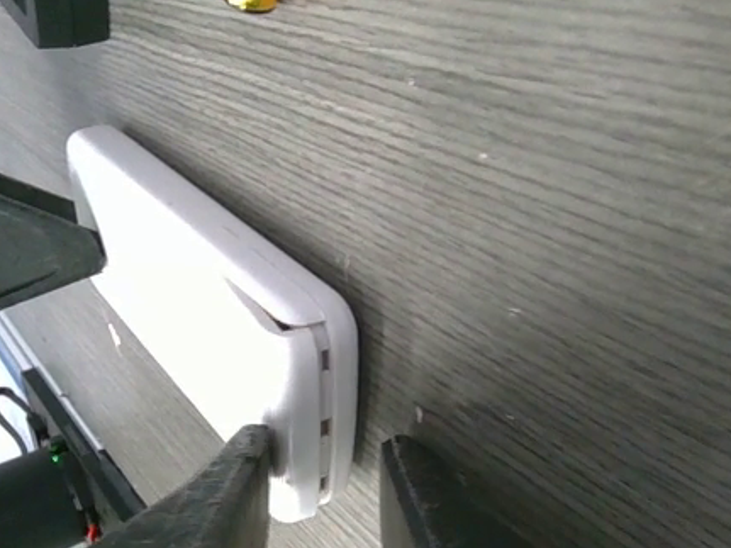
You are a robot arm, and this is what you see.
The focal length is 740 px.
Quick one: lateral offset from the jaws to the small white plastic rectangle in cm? Left by 1.7 centimetres.
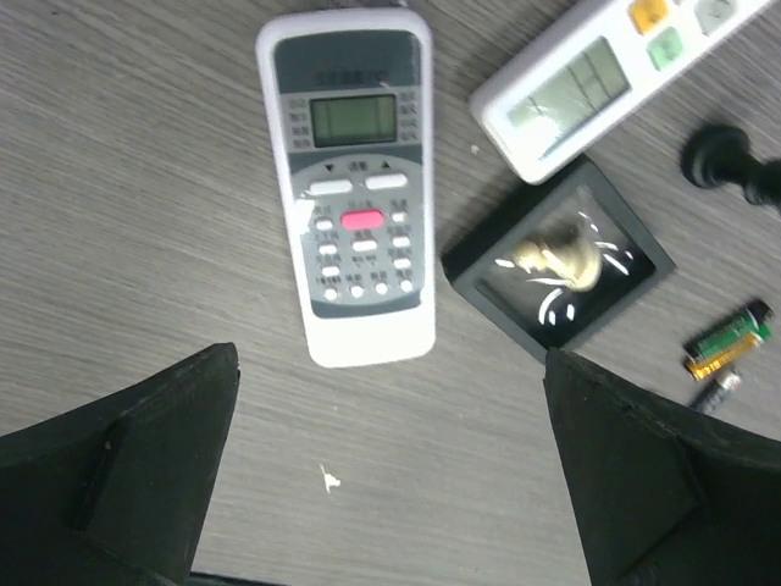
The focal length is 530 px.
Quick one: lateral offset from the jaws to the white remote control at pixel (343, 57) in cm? Left by 1.4 centimetres.
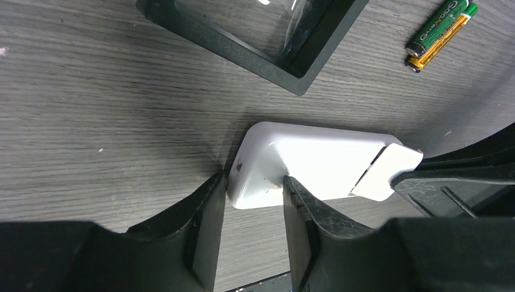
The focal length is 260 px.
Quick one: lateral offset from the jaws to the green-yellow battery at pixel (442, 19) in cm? Right by 10.4 centimetres.
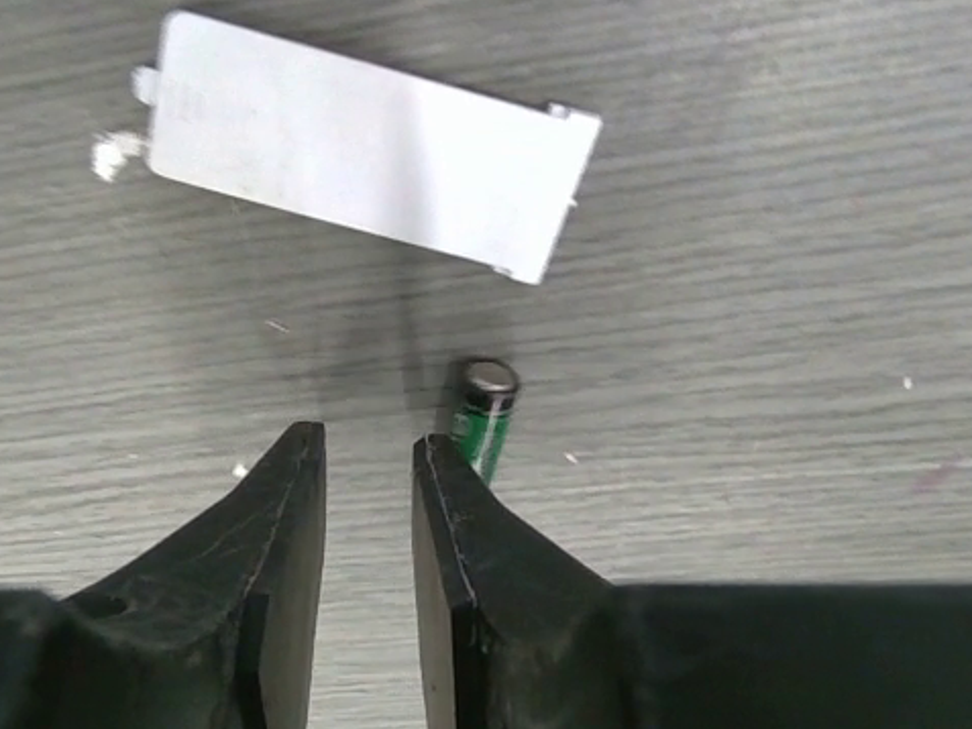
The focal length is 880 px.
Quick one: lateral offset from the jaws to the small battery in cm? Right by 2.1 centimetres.
